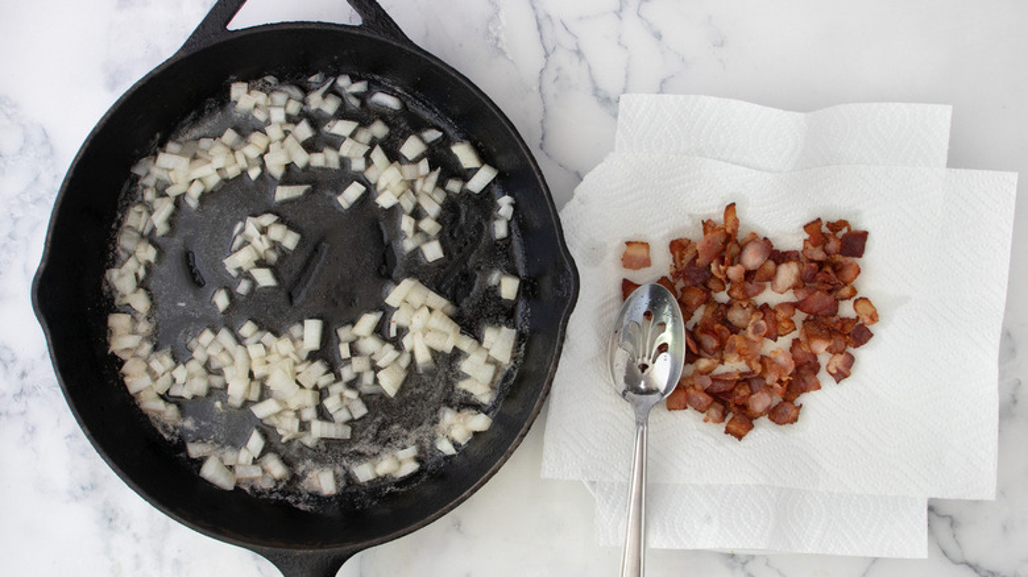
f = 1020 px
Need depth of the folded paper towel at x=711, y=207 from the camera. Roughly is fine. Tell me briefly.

Its depth is about 63 centimeters.

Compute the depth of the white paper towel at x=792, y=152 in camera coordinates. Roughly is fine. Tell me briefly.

Estimated at 63 centimeters.

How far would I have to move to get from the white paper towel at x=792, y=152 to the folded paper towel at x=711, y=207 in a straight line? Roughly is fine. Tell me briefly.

Close to 6 centimeters.

